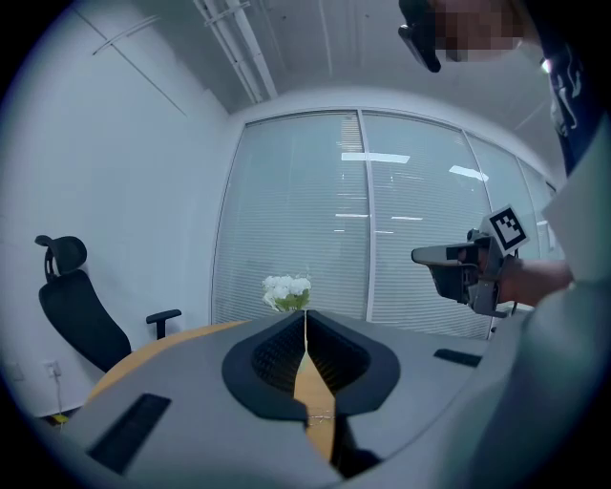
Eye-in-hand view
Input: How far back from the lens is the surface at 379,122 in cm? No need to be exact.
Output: ~92 centimeters
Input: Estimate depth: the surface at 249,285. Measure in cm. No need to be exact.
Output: ~92 centimeters
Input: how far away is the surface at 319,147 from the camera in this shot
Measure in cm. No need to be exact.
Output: ~98 centimeters
